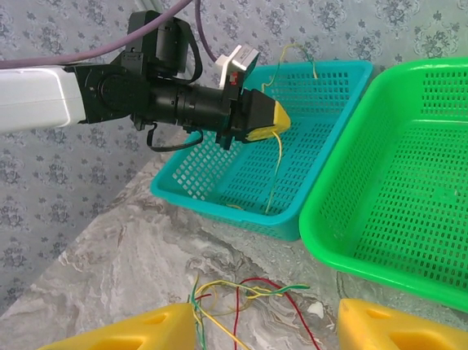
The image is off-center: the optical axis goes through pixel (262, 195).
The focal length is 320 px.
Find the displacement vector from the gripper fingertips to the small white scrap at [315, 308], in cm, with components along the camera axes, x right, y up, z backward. (6.6, -10.5, -30.1)
